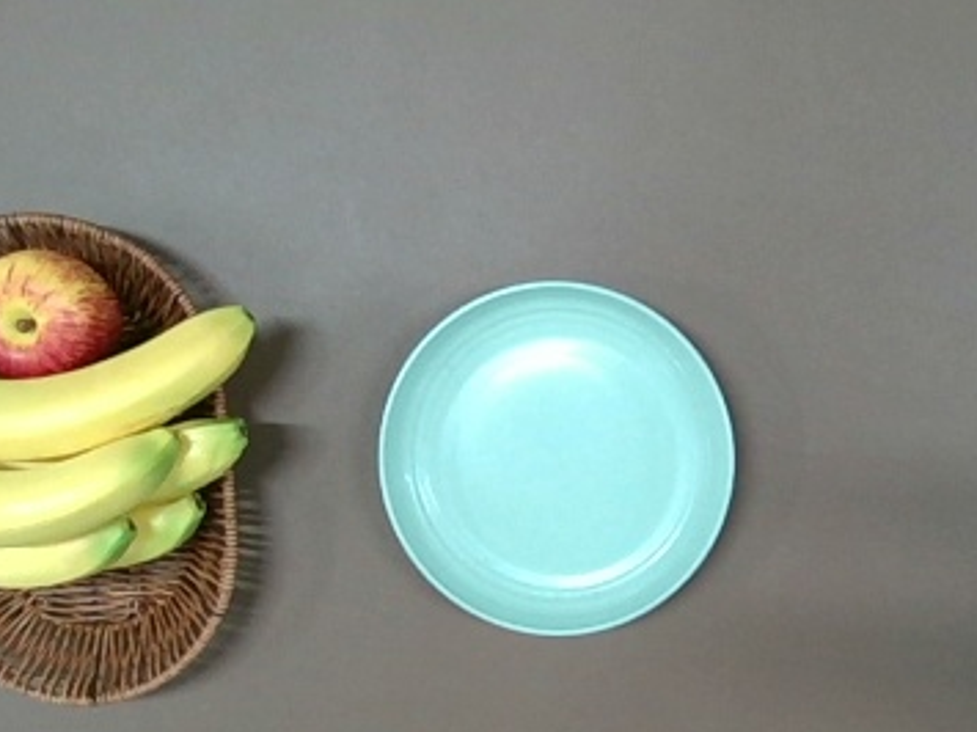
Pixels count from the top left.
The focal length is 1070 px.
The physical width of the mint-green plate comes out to 19.8 centimetres.
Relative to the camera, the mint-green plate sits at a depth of 61.7 centimetres.
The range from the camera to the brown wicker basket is 63.8 centimetres.
